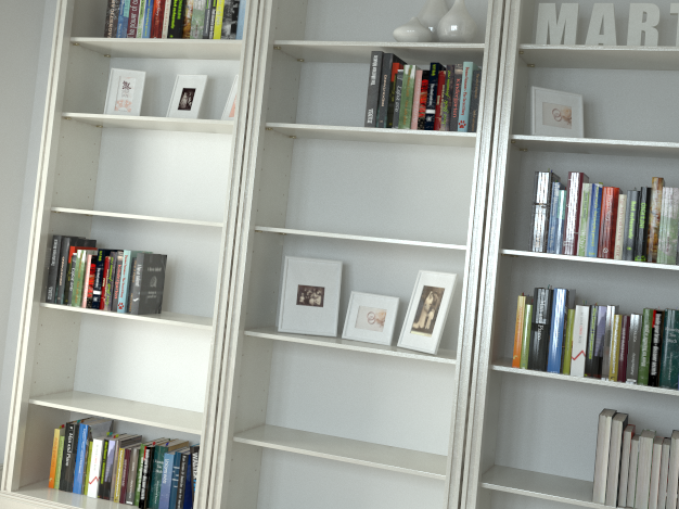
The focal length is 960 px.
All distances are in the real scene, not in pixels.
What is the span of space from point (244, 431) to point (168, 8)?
5.92 feet

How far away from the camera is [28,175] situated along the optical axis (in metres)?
4.55

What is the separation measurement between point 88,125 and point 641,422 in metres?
2.65

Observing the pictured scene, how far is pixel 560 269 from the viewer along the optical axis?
365 cm

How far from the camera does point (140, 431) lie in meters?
4.30

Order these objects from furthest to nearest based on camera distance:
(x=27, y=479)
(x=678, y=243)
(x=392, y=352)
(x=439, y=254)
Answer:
(x=27, y=479), (x=439, y=254), (x=392, y=352), (x=678, y=243)

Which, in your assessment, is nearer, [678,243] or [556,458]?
[678,243]

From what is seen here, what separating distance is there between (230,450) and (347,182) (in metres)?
1.16

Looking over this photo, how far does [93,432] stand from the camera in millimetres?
4160

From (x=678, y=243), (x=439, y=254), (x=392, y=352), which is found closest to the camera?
(x=678, y=243)

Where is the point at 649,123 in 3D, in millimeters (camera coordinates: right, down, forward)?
(1151, -487, 3544)

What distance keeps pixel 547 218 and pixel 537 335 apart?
411 mm

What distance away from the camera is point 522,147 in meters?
3.61

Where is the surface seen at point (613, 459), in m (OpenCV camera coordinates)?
(0.91, 0.68, 3.25)

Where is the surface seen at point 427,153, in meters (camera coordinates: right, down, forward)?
(0.36, -0.41, 3.85)

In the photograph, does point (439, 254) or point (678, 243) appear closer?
point (678, 243)

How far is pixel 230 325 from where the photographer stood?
372 centimetres

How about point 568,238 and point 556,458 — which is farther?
point 556,458

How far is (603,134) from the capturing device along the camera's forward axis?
11.8ft

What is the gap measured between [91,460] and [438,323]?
163 centimetres

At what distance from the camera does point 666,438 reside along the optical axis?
3356mm

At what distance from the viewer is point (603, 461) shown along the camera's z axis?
10.8ft

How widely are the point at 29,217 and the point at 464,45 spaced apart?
228cm
